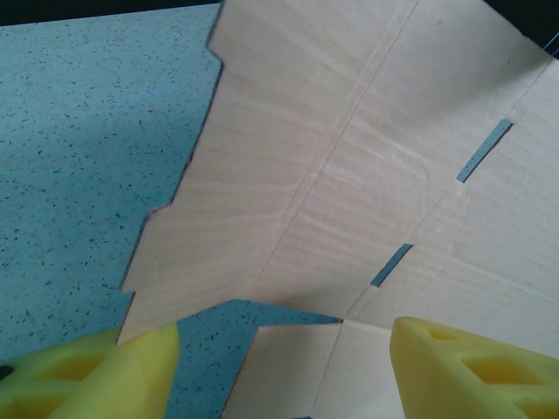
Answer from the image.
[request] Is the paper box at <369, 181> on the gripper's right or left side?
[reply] For the paper box at <369, 181>, it's right.
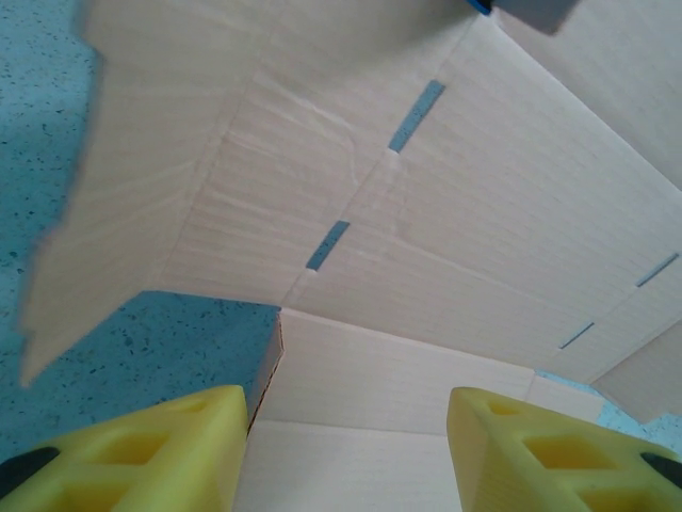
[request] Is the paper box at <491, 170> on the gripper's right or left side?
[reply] For the paper box at <491, 170>, it's right.
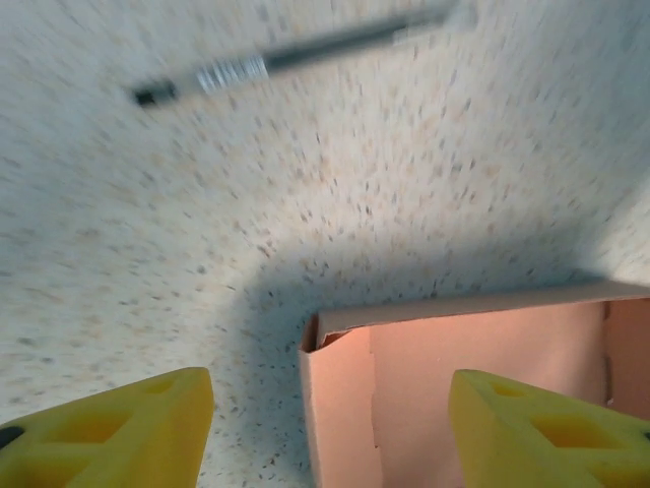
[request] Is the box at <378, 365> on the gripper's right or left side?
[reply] For the box at <378, 365>, it's right.
